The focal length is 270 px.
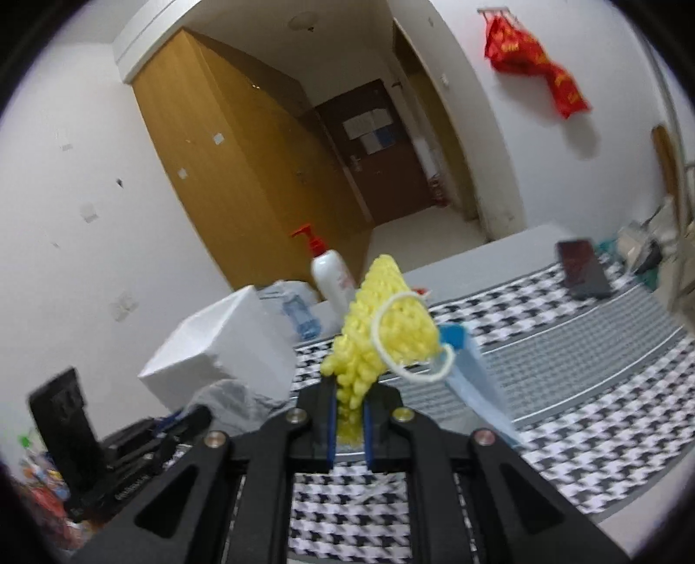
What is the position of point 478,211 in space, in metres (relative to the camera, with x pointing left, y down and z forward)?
(-1.395, -0.901, 2.509)

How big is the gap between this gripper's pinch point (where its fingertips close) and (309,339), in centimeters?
39.5

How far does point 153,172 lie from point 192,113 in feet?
1.490

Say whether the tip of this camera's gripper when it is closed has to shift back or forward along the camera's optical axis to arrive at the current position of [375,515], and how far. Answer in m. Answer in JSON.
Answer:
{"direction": "forward", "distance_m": 0.053}

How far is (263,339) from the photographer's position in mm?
383

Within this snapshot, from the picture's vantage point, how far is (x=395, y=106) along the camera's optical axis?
2955 mm

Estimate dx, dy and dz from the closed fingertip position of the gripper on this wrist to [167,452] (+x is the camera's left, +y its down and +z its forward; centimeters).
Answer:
(13.4, 7.9, 0.6)

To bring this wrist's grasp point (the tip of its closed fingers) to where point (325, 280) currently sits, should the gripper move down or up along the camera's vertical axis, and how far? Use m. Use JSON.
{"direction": "up", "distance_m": 0.058}

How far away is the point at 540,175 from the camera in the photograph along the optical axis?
96.0 cm

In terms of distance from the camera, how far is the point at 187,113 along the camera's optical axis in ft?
3.673

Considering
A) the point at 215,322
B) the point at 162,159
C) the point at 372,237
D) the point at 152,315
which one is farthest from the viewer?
the point at 372,237

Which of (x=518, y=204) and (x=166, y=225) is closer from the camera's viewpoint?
(x=518, y=204)

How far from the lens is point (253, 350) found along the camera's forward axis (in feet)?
1.137

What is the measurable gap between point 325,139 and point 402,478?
3.683 metres

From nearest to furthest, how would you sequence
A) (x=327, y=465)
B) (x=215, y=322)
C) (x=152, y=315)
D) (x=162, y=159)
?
(x=327, y=465)
(x=215, y=322)
(x=152, y=315)
(x=162, y=159)

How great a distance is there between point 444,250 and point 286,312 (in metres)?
2.109

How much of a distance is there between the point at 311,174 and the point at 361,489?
2362 millimetres

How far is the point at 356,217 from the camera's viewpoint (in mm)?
3215

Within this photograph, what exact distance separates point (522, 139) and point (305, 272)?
142.3cm

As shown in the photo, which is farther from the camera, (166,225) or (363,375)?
(166,225)

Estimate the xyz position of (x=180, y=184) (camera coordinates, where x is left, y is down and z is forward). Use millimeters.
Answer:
(1095, -725, 1375)

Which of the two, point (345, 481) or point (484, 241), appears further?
point (484, 241)

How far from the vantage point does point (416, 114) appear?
268.1cm

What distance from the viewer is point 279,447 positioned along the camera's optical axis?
0.208ft

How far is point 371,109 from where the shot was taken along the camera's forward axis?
119.37 inches

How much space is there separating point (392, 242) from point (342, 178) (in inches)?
42.57

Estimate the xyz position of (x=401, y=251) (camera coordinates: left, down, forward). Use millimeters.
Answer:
(-553, -457, 2722)
